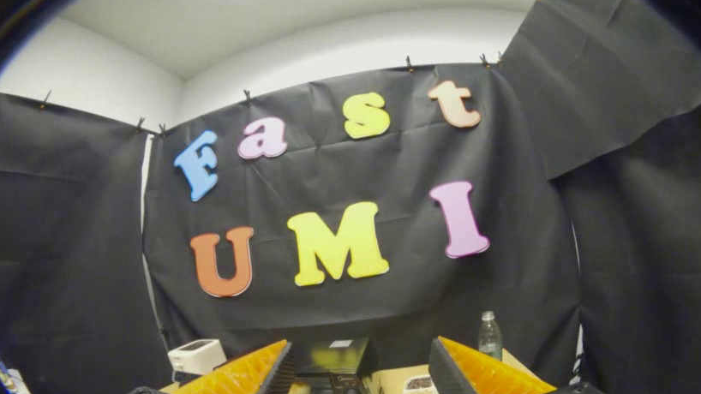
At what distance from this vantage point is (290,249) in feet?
3.33

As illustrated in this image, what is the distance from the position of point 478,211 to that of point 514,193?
0.19 meters

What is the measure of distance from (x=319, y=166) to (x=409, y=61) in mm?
821

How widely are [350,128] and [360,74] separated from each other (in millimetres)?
380

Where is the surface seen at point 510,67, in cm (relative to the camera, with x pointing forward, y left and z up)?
(106.0, -76.1, 76.5)

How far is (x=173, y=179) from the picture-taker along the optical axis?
1190 mm

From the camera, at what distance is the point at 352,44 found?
5.462 ft

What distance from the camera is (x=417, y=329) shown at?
84.8cm

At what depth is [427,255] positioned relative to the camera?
935mm

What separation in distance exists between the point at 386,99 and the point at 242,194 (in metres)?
0.79

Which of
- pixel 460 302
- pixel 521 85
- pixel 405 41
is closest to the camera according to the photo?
pixel 460 302

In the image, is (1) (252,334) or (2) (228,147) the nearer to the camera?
(1) (252,334)

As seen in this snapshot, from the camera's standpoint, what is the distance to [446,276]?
0.90 meters

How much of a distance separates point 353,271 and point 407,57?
4.069ft

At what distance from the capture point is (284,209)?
107.5cm

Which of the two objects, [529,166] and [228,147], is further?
[228,147]

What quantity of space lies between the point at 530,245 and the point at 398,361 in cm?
70.2

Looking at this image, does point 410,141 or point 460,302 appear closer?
point 460,302

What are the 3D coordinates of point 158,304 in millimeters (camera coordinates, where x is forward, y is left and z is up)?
(977, 917, -525)

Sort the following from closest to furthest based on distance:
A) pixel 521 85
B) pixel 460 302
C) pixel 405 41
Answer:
pixel 460 302 → pixel 521 85 → pixel 405 41

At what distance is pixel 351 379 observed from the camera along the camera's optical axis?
0.41 metres

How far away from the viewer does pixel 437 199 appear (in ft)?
3.29

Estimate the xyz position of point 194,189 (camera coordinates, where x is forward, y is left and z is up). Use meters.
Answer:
(1.140, 0.720, 0.063)
